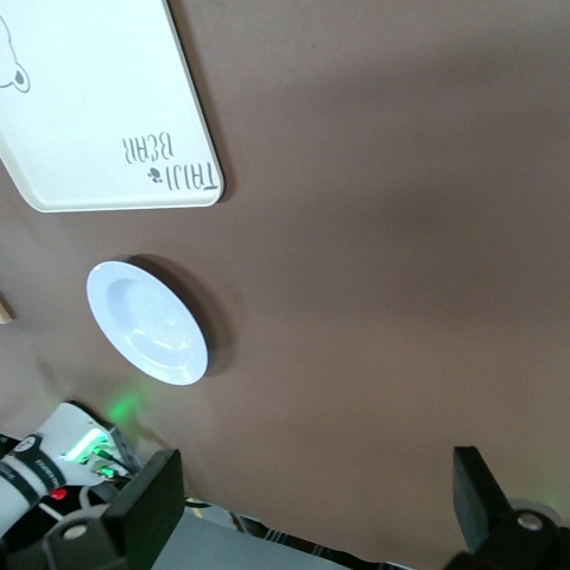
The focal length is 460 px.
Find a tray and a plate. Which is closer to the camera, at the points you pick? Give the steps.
Tray: pixel (87, 107), depth ≈ 53.7 cm
Plate: pixel (149, 322), depth ≈ 71.0 cm
Compare the depths: 53.7 < 71.0
Closer: tray
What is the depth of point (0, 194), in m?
0.714
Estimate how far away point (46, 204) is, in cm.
66.6
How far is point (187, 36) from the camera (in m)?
0.440
